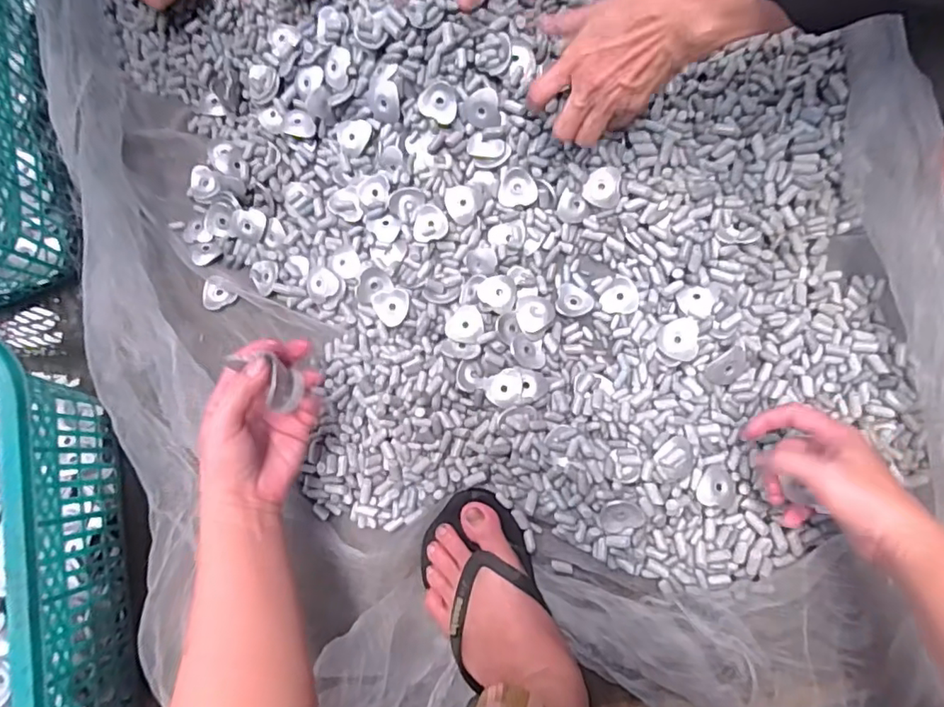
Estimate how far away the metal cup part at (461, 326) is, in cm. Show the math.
Opposite edges: (445, 325), (484, 324)
Actual span ≈ 3.6 cm
Apparent span = √((484 - 445)² + (325 - 324)²) = 39 px
Focal length ≈ 560 px
Depth = focal length × actual span / apparent span = 560 × 3.6 / 39 = 51.7 cm
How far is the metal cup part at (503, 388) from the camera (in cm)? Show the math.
Opposite edges: (504, 369), (504, 408)
Actual span ≈ 3.5 cm
Apparent span = 408 - 369 = 39 px
Depth = focal length × actual span / apparent span = 560 × 3.5 / 39 = 50.3 cm
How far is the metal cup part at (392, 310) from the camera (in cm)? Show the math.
Opposite edges: (392, 287), (392, 327)
Actual span ≈ 3.8 cm
Apparent span = 327 - 287 = 40 px
Depth = focal length × actual span / apparent span = 560 × 3.8 / 40 = 53.2 cm
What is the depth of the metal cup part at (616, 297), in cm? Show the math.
Opposite edges: (599, 299), (639, 299)
Actual span ≈ 3.7 cm
Apparent span = 639 - 599 = 40 px
Depth = focal length × actual span / apparent span = 560 × 3.7 / 40 = 51.8 cm
